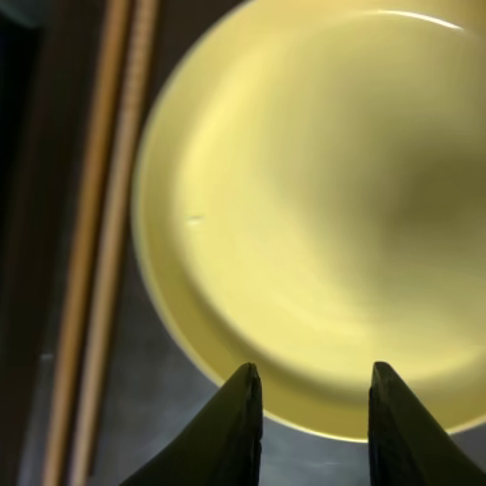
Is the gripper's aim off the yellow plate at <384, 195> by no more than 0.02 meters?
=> no
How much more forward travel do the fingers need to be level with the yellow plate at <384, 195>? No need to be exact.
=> around 10 centimeters
